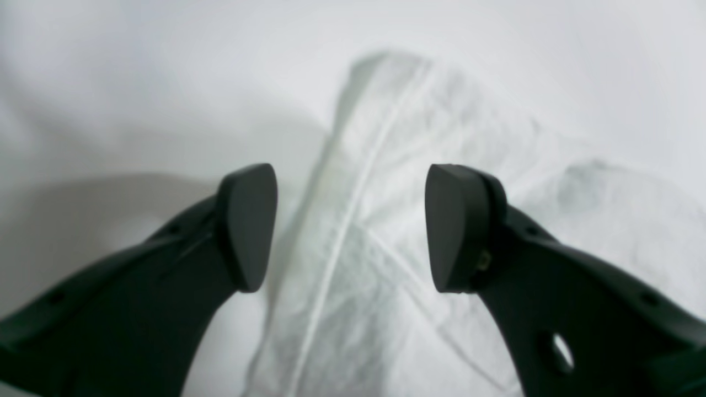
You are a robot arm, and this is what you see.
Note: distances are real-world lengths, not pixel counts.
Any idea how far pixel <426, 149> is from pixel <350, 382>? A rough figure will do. 13cm.
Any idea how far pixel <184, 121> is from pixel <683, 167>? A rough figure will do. 34cm.
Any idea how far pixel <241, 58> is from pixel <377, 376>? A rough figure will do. 17cm.
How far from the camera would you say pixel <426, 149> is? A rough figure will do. 17cm.
